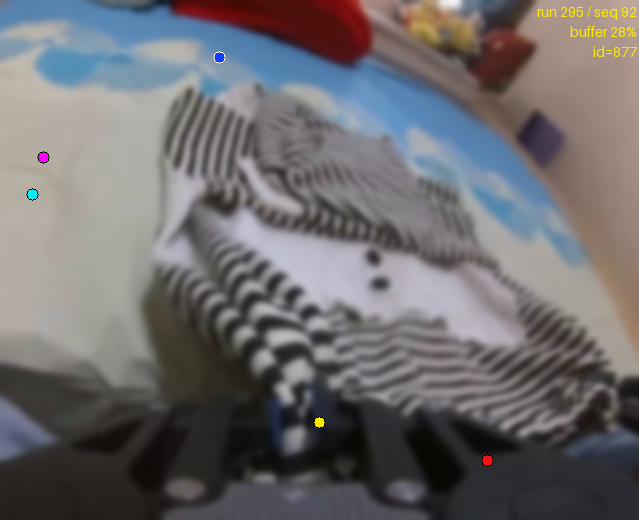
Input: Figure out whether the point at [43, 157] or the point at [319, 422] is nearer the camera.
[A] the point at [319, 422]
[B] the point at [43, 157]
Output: [A]
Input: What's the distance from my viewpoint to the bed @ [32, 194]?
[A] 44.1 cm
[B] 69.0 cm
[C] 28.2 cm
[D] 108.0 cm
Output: [C]
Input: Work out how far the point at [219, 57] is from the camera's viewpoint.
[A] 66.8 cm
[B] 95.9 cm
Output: [A]
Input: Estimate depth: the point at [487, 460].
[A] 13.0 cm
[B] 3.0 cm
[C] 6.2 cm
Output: [C]
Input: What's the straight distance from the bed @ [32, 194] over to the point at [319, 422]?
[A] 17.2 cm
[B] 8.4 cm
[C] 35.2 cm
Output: [C]
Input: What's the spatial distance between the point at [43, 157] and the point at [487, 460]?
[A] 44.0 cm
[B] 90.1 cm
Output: [A]
